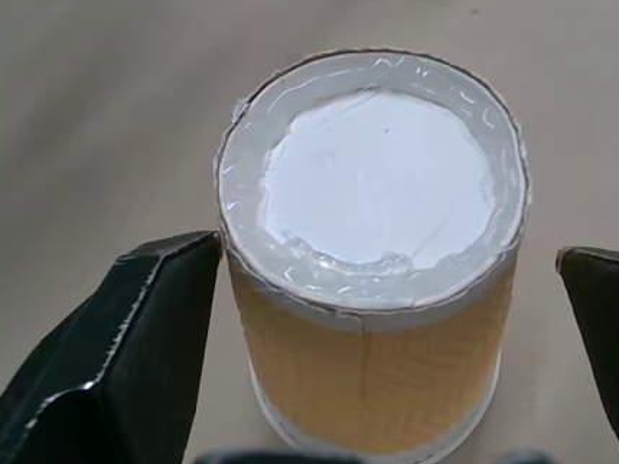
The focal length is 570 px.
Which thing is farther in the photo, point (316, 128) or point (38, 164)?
point (38, 164)

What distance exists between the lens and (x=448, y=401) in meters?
0.11

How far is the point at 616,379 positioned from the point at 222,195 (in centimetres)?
6.6

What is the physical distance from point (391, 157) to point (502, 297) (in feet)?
0.11

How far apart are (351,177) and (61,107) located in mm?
167

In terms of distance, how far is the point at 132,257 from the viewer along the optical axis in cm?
8.5

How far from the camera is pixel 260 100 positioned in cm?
10.1

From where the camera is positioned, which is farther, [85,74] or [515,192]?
[85,74]

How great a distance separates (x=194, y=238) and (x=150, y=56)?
15.4 centimetres

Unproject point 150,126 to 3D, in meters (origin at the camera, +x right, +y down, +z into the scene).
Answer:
(-0.057, -0.038, 0.211)

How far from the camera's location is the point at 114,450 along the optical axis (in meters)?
0.06

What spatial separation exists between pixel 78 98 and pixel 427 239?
0.18 meters

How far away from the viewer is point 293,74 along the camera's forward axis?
0.339 feet

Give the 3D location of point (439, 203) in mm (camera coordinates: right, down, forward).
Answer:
(21, -4, 89)

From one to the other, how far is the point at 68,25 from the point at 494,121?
0.689ft

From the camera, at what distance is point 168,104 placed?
21.6cm

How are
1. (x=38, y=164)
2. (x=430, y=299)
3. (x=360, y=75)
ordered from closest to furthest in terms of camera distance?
(x=430, y=299) → (x=360, y=75) → (x=38, y=164)

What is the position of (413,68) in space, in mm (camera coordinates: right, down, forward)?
(19, -30, 103)

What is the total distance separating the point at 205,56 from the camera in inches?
9.00

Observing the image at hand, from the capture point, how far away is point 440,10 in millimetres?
233

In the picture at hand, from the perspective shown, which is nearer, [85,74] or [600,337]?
[600,337]

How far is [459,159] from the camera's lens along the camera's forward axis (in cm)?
9.5

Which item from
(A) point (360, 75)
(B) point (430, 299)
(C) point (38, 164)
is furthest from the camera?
(C) point (38, 164)
